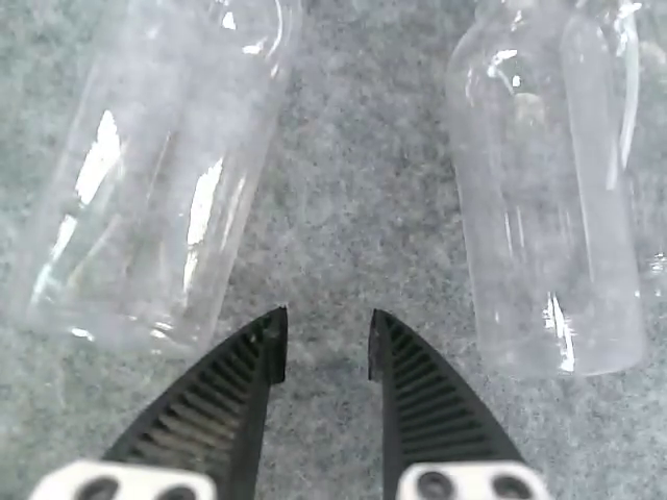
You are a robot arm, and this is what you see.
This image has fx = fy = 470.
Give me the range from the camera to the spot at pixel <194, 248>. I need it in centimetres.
13.0 cm
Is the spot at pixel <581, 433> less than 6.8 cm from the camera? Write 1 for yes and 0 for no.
0
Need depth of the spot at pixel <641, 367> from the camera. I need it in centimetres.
16.1 cm
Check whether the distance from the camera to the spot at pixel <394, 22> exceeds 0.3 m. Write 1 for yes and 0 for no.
0
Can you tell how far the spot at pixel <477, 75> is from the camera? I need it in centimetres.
14.9 cm
